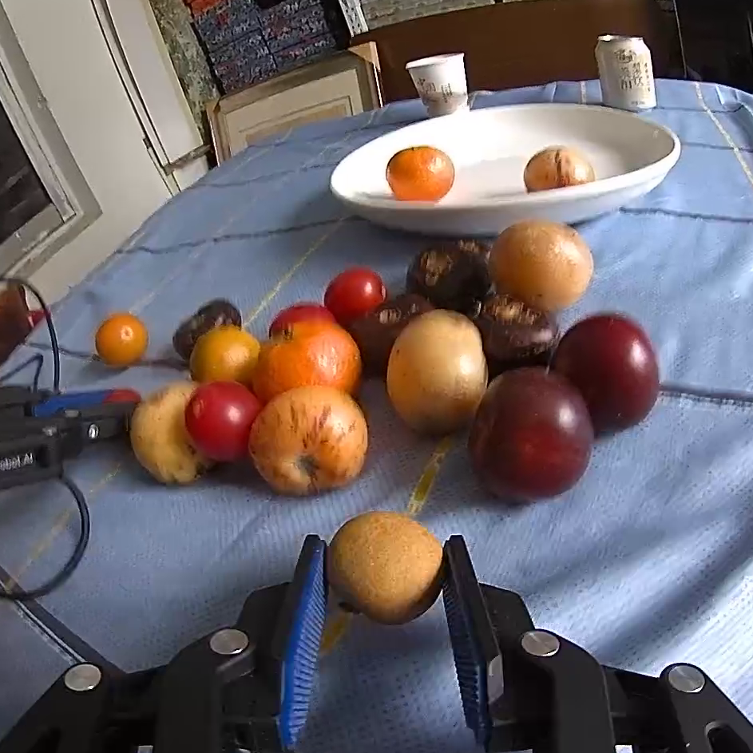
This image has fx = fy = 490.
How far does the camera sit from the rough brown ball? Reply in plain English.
Looking through the camera, the rough brown ball is about 104 millimetres away.

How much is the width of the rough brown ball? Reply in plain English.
Width-wise, the rough brown ball comes in at 26 millimetres.

